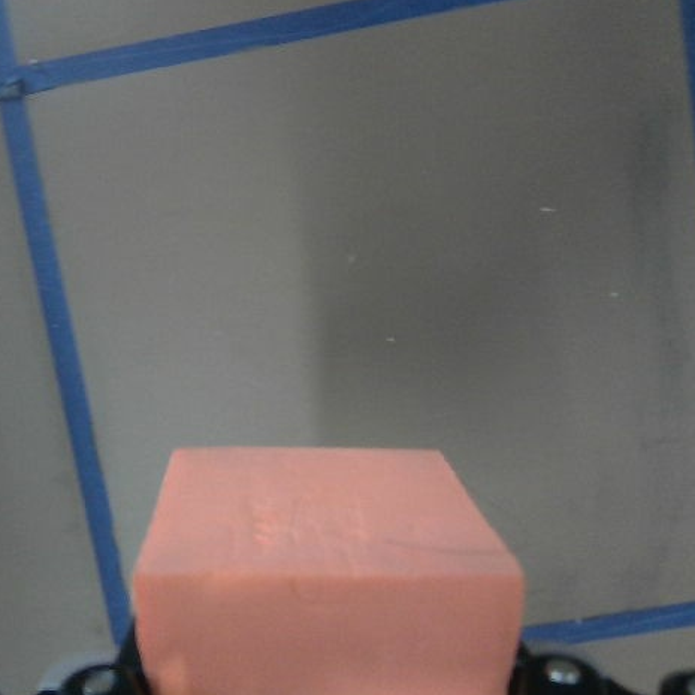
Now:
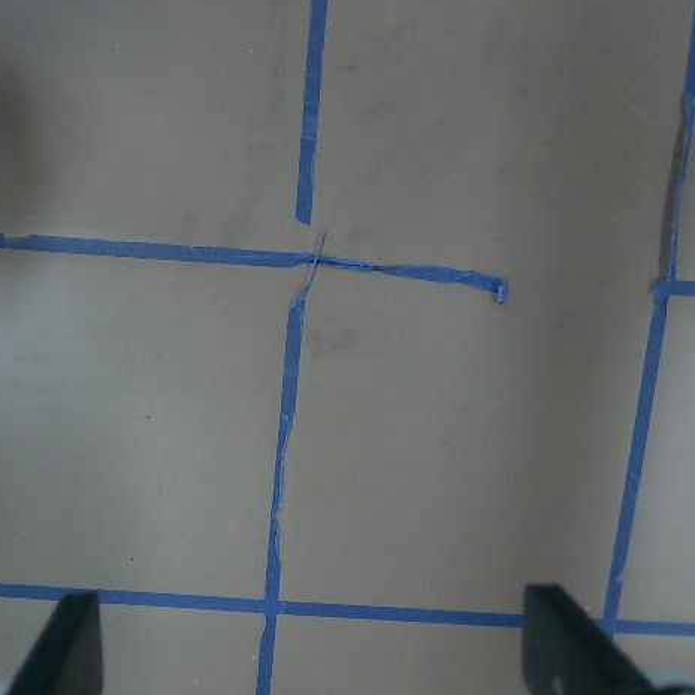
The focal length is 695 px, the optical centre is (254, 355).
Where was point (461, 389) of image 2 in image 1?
out of view
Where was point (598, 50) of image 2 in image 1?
out of view
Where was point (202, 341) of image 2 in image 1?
out of view
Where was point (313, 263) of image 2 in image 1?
out of view
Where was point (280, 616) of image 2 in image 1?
out of view
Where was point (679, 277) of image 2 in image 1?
out of view
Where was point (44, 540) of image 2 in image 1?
out of view
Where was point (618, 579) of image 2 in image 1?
out of view
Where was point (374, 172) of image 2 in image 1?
out of view
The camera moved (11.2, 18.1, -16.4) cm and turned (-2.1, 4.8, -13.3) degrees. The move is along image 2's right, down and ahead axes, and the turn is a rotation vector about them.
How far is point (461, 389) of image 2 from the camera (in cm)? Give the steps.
Match in image 1: out of view, so can't triangulate
Estimated depth ~ 45.6 cm
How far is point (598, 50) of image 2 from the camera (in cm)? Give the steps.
Match in image 1: out of view, so can't triangulate
Estimated depth ~ 42.4 cm
